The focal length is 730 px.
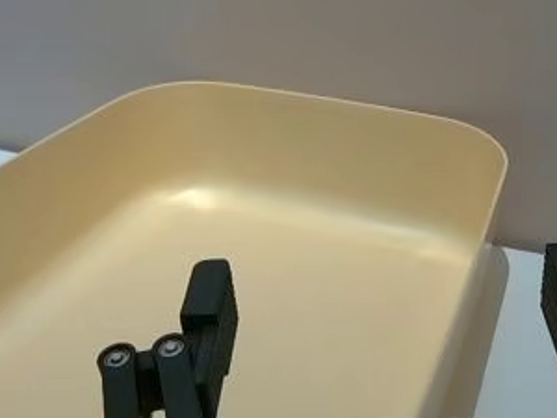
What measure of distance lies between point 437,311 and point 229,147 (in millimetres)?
175

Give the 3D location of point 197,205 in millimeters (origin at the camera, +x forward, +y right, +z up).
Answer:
(501, -52, 4)

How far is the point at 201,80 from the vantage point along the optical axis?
0.491m

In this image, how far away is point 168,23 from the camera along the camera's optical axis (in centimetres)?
47.7

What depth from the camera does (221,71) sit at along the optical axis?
0.481 meters

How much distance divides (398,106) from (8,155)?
1.010 ft

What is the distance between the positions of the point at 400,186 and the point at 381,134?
0.036 meters

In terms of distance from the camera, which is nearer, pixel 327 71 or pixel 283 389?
pixel 283 389

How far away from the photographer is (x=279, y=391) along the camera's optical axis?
0.370 m

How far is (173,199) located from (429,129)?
182mm

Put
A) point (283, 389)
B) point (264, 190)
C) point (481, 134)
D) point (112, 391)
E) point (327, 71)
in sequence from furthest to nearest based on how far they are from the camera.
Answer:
point (264, 190) > point (327, 71) > point (481, 134) > point (283, 389) > point (112, 391)

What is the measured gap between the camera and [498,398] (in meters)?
0.357

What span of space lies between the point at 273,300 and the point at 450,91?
0.524 feet

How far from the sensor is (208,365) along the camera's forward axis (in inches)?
6.29

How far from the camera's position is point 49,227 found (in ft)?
1.451

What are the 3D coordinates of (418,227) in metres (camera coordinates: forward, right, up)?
(0.454, 0.088, -0.011)

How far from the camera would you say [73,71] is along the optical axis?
1.723 feet

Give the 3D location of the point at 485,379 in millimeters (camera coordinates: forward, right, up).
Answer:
(367, 104, -85)

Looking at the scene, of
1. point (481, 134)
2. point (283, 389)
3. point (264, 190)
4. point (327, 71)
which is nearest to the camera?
point (283, 389)

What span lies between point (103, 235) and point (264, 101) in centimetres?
12.9

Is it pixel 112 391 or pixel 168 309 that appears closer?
pixel 112 391

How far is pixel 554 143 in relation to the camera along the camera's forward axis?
42.0 centimetres

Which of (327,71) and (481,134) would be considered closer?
(481,134)
